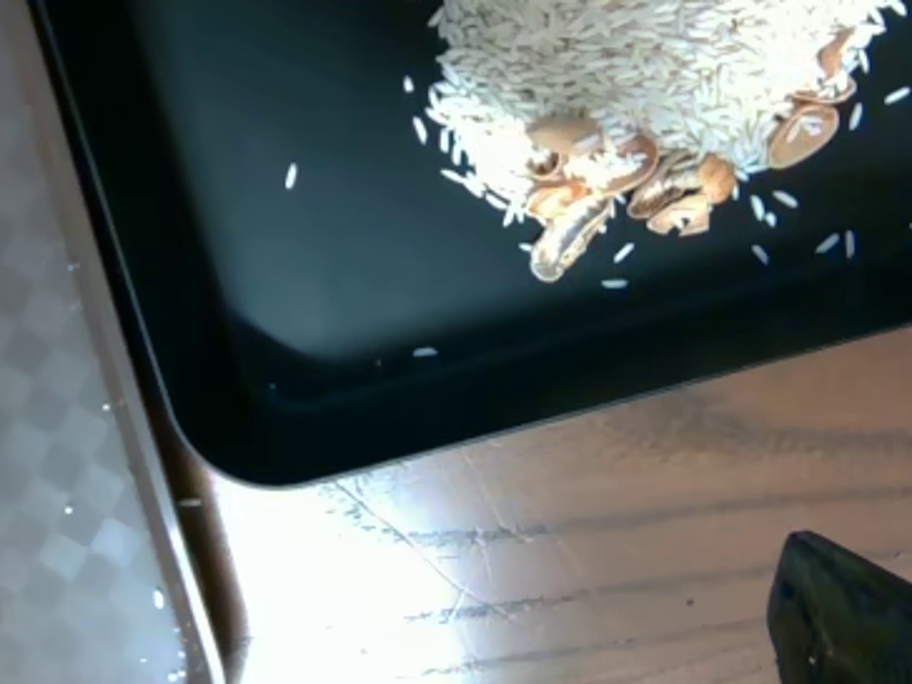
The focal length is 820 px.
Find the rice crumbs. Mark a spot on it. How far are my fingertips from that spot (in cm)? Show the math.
Where the fingertips would meet: pixel (351, 610), depth ~ 9.5 cm
Rice crumbs: pixel (660, 16), depth ~ 20.7 cm
Ahead = object depth - fingertip depth = 20.7 - 9.5 = 11.2 cm
Right of the fingertips ~ 7.9 cm
Down from the fingertips ~ -11.1 cm
Distance = sqrt(ahead**2 + right**2 + down**2) = sqrt(11.2**2 + 7.9**2 + (-11.1)**2) = 17.6 cm
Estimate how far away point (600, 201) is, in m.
0.216
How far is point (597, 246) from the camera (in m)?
0.220
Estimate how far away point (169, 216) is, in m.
0.219
